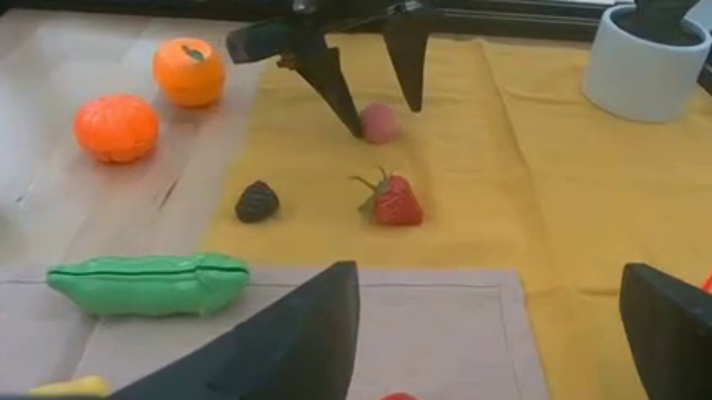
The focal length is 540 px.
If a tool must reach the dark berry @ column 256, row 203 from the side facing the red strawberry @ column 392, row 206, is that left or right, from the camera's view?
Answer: right
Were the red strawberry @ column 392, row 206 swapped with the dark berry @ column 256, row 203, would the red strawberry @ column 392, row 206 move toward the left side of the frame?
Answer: yes
